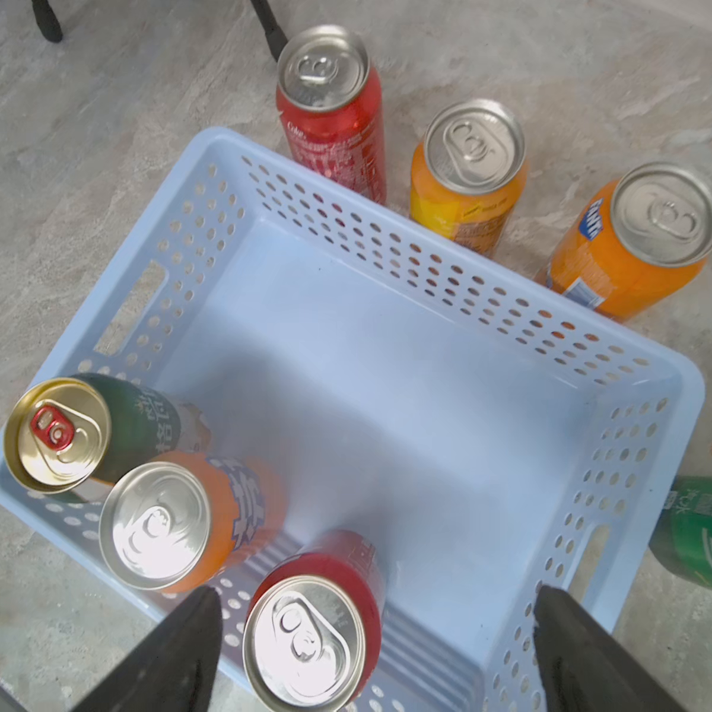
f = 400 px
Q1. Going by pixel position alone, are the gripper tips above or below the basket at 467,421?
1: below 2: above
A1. 1

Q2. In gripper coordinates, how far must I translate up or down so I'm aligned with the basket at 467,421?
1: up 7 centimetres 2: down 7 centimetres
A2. 2

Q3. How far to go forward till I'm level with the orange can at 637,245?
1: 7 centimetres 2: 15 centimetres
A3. 2

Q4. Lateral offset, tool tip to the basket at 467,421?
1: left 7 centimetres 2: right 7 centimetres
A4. 2

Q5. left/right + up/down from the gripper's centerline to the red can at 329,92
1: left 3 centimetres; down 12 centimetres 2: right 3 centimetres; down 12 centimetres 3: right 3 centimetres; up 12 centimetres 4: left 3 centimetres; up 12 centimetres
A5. 4

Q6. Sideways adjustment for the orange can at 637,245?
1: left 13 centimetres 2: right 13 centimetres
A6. 2

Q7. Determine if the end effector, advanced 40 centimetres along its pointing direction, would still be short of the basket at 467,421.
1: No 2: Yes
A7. 1

